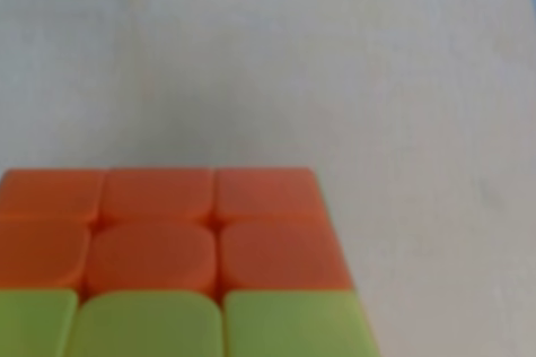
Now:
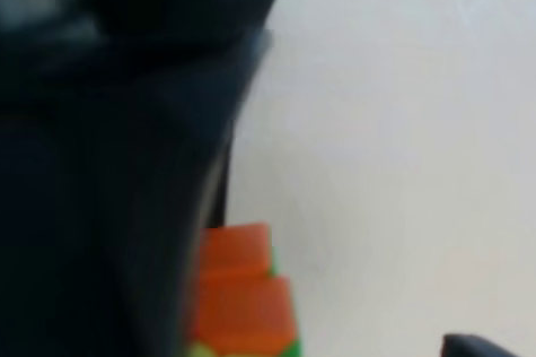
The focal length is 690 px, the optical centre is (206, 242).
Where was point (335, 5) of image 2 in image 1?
out of view
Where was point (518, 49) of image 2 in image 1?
out of view
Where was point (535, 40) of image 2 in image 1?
out of view
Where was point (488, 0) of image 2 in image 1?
out of view
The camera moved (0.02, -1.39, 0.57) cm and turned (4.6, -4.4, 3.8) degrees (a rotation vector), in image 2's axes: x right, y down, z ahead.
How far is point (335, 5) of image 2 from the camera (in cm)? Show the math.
Same point in image 1: out of view, so can't triangulate
Depth ≈ 54.8 cm
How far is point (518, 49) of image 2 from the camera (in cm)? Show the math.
Same point in image 1: out of view, so can't triangulate
Depth ≈ 55.3 cm
